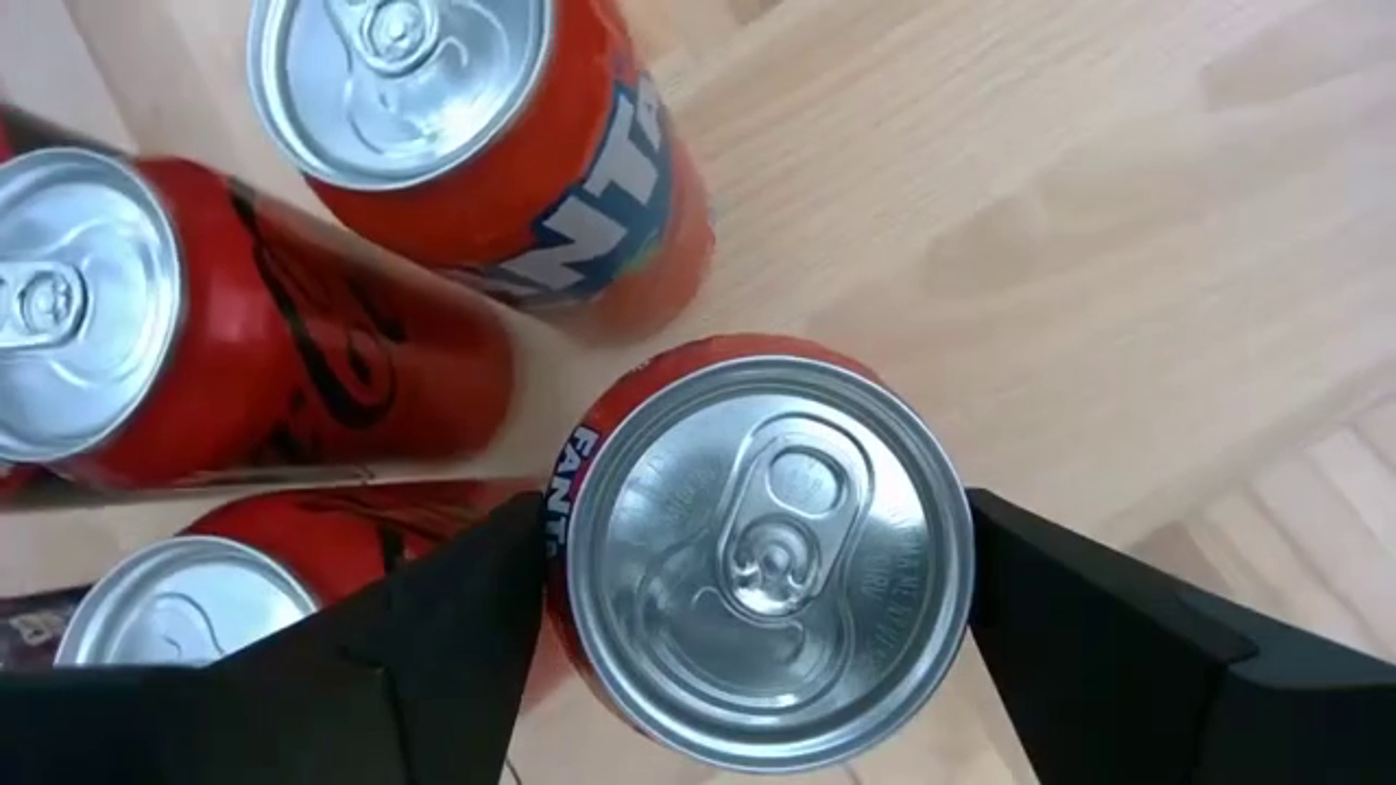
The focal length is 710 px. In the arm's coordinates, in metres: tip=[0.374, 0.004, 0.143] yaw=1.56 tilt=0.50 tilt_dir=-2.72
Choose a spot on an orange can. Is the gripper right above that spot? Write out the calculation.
Orange can: pixel (753, 554)
Spot straight below the gripper: (760, 517)
Gap right in the image: about 0.002 m
Gap up in the image: about -0.003 m
Image right, in the arm's axes = (cos(yaw), sin(yaw)) = (cos(1.56), sin(1.56)) = (0.011, 1.000)
Image up, in the arm's axes = (-sin(yaw), cos(yaw)) = (-1.000, 0.011)
Move = gap right * image right + gap up * image up = 0.002 * (0.011, 1.000) + (-0.003) * (-1.000, 0.011) = (0.003, 0.002) m
Goal = tip + move = (0.374, 0.004) + (0.003, 0.002) = (0.377, 0.006) m
Distance to move = sqrt(0.003^2 + 0.002^2) = 0.004 m
Lined up (within 0.02 m)? 0.004 < 0.02, so yes
